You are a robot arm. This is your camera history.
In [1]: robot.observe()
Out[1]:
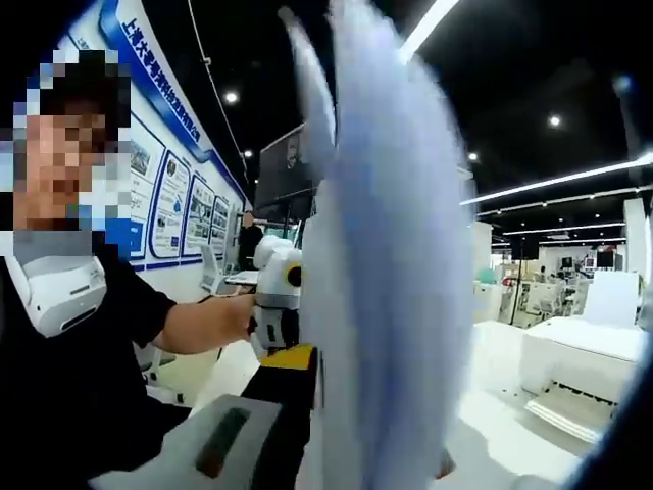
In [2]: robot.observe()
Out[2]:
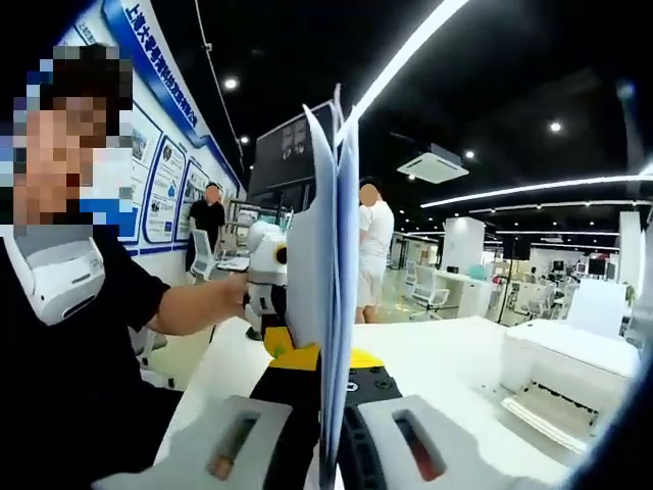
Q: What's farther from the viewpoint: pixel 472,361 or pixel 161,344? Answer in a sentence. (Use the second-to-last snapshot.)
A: Of the two, pixel 472,361 and pixel 161,344, the farther is pixel 472,361.
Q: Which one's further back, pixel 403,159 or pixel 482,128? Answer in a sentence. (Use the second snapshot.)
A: For pixel 403,159 versus pixel 482,128, the deeper object is pixel 403,159.
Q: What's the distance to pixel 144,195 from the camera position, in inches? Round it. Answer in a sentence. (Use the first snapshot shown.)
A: The range from the camera to pixel 144,195 is 52 in.
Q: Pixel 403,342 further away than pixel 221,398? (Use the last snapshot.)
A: yes
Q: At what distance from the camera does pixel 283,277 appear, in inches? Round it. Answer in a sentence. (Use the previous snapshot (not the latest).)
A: From the lens, pixel 283,277 is about 9 in away.
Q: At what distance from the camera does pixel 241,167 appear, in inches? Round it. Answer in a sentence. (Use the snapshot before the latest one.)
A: The camera sees pixel 241,167 at a depth of 170 in.
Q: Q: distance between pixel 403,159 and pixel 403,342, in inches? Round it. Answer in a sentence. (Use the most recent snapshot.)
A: Pixel 403,159 and pixel 403,342 are 138 in apart.
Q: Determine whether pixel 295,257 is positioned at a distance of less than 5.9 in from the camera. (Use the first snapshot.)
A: no
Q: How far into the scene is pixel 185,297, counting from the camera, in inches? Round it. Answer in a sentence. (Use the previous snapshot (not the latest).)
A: Looking through the camera, pixel 185,297 is about 93 in away.
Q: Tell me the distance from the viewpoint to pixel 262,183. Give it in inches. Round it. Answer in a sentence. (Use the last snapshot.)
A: Measured from the camera, pixel 262,183 is 42 in away.
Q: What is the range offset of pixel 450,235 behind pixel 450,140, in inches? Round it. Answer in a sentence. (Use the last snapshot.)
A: Behind pixel 450,140, at a greater camera distance, sits pixel 450,235, by 93 in.
